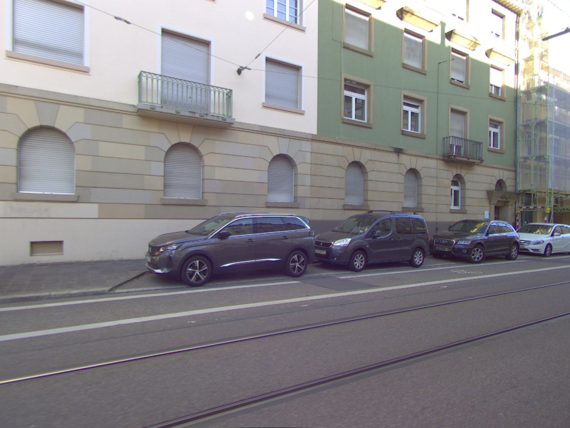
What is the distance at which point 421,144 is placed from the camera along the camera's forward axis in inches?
734

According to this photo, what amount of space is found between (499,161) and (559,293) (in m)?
17.9

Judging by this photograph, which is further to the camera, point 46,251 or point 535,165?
point 535,165

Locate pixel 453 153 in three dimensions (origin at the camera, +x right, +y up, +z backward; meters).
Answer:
(8.94, 3.11, -19.06)

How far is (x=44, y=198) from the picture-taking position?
9.67 meters

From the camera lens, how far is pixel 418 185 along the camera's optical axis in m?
18.5

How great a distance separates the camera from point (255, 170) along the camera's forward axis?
1323 cm

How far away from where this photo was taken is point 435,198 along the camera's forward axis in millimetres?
19195

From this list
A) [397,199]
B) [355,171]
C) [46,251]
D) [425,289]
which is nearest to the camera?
[425,289]

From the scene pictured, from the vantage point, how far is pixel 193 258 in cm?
801

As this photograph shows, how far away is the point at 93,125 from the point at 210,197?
4.14m

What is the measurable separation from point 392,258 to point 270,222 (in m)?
4.72

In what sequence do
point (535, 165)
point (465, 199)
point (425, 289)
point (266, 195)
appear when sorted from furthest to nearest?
point (535, 165), point (465, 199), point (266, 195), point (425, 289)

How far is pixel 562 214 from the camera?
2745cm

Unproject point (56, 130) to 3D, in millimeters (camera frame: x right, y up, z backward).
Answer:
(-6677, 2358, -10014)

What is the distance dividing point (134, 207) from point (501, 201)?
22.3 meters

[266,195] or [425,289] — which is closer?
[425,289]

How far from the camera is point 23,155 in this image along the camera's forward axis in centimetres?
957

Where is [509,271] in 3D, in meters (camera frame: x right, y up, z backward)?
(6.52, -1.62, -10.44)

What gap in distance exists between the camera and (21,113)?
30.5ft

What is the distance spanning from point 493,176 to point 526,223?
372 centimetres

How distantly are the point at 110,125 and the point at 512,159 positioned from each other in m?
24.0

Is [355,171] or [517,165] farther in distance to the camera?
[517,165]
